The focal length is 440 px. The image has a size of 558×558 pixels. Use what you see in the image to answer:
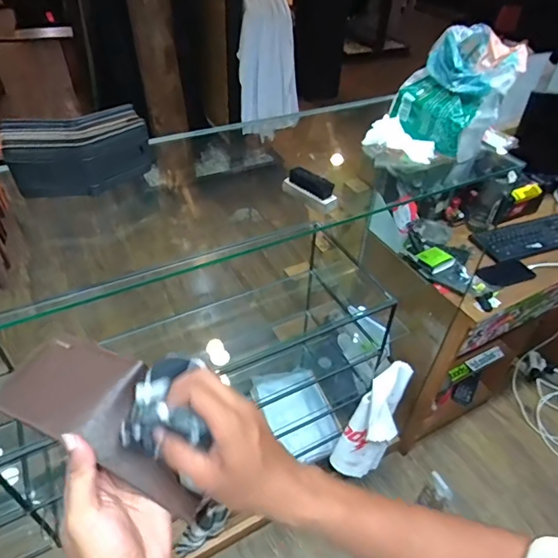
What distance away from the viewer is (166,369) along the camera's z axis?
0.402 metres

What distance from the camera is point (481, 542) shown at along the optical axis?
382mm

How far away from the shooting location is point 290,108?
265.4 cm

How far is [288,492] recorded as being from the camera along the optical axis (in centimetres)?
36.5

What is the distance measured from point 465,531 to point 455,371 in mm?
1214

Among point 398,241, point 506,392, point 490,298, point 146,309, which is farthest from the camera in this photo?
point 146,309

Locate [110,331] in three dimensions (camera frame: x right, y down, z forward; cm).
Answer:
(-78.9, 24.6, 204.8)

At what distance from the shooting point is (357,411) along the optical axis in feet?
3.982

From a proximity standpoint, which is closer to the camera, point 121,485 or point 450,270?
point 121,485

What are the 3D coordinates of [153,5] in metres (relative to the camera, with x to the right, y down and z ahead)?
(-0.605, -1.318, 2.107)

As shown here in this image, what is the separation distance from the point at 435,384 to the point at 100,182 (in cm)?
118.5

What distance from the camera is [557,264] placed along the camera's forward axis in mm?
1281

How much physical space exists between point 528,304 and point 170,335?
1.398m

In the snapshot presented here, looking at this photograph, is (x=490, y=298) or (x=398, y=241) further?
(x=398, y=241)

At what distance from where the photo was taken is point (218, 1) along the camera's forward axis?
236.1cm

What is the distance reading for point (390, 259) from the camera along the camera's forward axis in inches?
52.19

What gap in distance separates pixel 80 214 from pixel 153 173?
0.509 m

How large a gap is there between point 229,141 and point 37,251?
1270 millimetres

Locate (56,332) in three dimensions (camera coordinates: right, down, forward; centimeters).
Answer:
(-97.7, 23.7, 192.0)

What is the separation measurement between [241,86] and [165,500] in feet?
8.489

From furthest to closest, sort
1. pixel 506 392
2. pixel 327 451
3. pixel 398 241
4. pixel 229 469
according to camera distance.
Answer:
pixel 506 392 > pixel 327 451 > pixel 398 241 > pixel 229 469

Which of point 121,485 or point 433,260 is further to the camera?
point 433,260

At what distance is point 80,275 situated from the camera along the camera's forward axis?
7.313 feet
